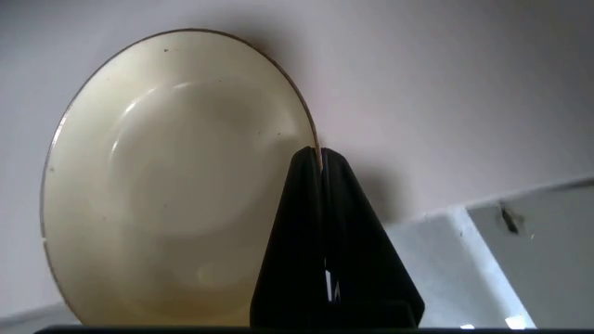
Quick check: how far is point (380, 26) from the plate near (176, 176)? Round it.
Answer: Close to 6 in.
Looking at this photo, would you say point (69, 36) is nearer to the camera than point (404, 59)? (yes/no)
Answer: No
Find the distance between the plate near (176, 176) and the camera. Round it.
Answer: The depth is 7 in.
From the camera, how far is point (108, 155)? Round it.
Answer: Roughly 7 in from the viewpoint.
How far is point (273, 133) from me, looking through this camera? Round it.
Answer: 6 in or so.
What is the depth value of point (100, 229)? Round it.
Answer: About 6 in from the camera.
